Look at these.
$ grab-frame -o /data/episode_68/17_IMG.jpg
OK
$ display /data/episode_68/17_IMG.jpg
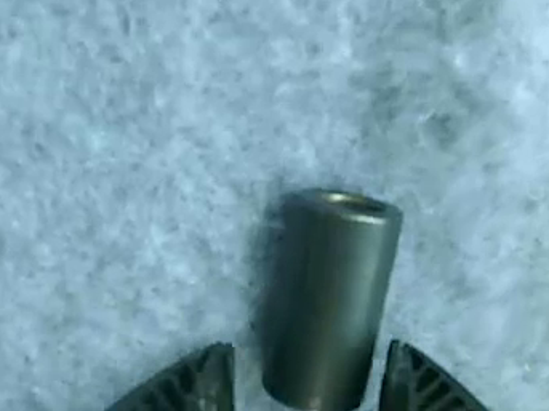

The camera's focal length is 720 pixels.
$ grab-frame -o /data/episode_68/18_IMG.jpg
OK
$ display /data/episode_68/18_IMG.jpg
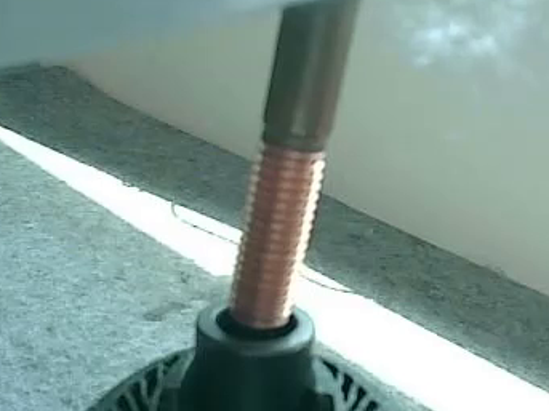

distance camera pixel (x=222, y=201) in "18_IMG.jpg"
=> Approximately 0.543 m.
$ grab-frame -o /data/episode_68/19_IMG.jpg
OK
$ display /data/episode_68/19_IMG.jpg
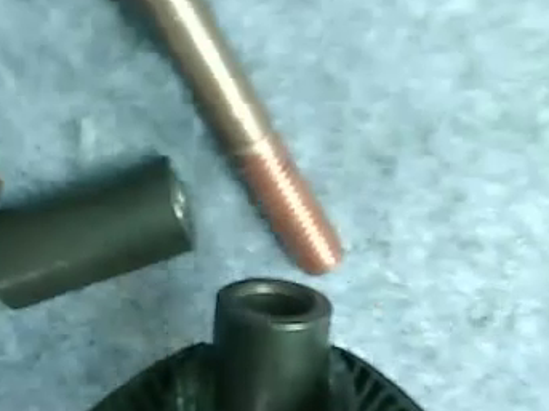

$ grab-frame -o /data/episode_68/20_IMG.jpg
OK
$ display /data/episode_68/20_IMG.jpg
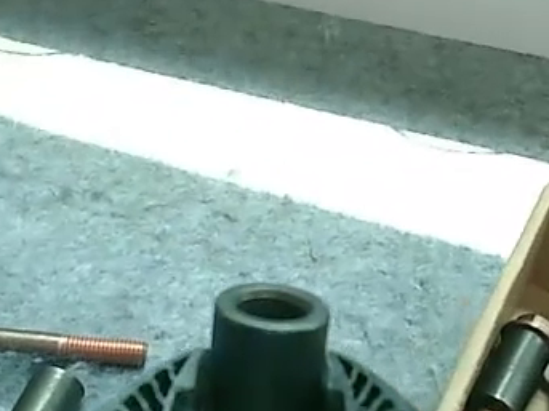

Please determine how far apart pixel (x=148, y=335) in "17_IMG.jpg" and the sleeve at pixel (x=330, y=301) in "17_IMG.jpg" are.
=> ~0.034 m
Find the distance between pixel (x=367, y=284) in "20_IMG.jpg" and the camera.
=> 0.292 m or so.
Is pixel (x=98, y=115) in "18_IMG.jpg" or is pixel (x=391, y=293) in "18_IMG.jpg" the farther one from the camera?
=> Pixel (x=98, y=115) in "18_IMG.jpg" lies farther out.
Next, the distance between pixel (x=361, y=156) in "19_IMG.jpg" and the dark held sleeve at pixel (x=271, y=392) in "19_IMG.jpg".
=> Around 0.051 m.
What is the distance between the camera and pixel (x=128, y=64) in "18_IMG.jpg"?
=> 0.703 m from the camera.
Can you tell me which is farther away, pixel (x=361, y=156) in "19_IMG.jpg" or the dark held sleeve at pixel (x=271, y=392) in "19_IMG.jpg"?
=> Pixel (x=361, y=156) in "19_IMG.jpg", I'd say.
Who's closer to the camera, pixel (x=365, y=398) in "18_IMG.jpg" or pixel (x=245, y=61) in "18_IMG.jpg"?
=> The closer one is pixel (x=365, y=398) in "18_IMG.jpg".
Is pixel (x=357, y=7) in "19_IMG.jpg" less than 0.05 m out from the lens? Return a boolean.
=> false
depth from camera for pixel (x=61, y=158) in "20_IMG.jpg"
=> Looks like 0.343 m.
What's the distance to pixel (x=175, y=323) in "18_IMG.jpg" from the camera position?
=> Close to 0.389 m.
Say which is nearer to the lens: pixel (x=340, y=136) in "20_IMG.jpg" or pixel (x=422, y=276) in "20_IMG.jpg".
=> Closer: pixel (x=422, y=276) in "20_IMG.jpg"
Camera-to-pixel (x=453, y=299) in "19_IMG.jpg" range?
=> I'd estimate 0.150 m.
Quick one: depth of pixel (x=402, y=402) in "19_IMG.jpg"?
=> Its depth is about 0.106 m.
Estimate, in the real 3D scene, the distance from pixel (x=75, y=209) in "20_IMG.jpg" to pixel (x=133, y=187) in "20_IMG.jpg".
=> That's roughly 0.028 m.
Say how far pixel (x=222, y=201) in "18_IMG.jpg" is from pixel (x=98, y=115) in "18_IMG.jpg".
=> About 0.197 m apart.
